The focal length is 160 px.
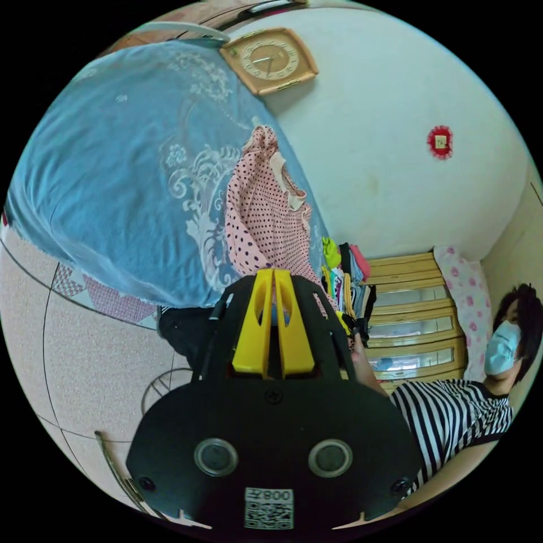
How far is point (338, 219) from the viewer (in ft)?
4.39

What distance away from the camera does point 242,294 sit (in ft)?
0.32

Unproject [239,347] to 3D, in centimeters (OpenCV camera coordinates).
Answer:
(-1.6, 3.3, 6.8)

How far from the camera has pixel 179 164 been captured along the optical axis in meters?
0.21

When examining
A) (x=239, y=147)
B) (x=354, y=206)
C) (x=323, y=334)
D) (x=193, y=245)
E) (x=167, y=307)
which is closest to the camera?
(x=323, y=334)

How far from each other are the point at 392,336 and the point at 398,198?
1.38m

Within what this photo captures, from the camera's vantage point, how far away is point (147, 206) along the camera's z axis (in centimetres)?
16.5

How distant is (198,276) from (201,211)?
117 millimetres

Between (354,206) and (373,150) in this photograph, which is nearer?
(373,150)

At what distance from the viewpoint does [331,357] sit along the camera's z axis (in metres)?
0.06

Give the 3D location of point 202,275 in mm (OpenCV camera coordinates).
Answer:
(-120, -1, 253)

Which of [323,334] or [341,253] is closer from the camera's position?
[323,334]

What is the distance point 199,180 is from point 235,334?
300 millimetres

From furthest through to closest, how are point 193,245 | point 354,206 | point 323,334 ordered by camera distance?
point 354,206 → point 193,245 → point 323,334

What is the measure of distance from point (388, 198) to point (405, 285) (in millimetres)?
1025

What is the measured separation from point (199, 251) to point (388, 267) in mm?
2069

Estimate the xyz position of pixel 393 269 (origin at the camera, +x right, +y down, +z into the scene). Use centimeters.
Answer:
(143.8, -8.4, 159.3)

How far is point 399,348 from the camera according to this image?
1276 mm

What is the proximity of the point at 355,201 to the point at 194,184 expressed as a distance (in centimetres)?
127.5

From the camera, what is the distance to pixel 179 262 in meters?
0.21

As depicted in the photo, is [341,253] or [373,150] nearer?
[373,150]

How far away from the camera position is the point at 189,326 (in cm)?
39.6

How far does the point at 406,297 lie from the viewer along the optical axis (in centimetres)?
142.4
